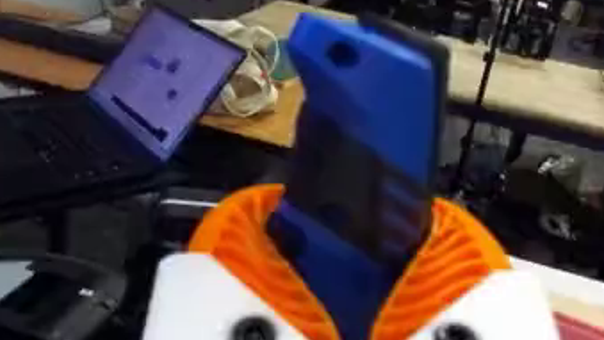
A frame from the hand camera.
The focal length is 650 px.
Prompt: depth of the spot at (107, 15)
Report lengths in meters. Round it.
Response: Roughly 1.95 meters from the viewpoint.

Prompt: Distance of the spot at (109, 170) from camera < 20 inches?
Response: No.

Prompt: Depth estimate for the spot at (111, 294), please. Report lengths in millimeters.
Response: It's about 383 millimeters away.

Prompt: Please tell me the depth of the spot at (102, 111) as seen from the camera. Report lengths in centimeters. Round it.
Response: Depth: 108 centimeters.

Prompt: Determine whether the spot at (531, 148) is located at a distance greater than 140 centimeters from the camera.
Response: Yes.

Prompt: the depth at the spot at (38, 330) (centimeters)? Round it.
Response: It's 35 centimeters away.

